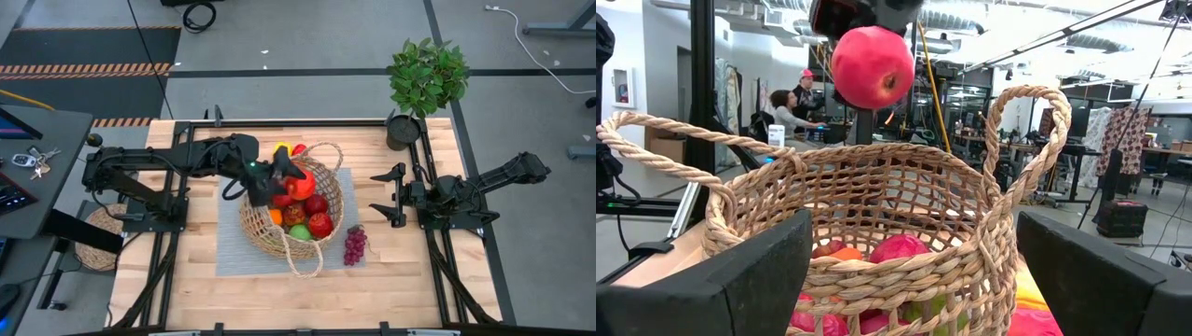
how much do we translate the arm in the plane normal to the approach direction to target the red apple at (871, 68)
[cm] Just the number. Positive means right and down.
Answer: (-2.8, -4.7)
